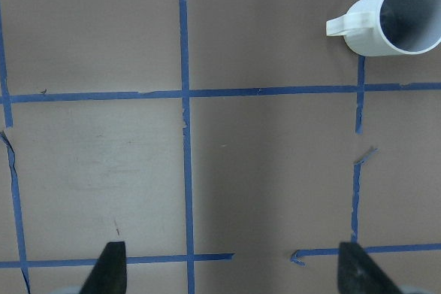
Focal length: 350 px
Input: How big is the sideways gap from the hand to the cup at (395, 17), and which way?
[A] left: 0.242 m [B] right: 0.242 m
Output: B
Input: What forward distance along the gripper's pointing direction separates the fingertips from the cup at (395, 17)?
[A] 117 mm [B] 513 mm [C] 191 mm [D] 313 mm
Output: D
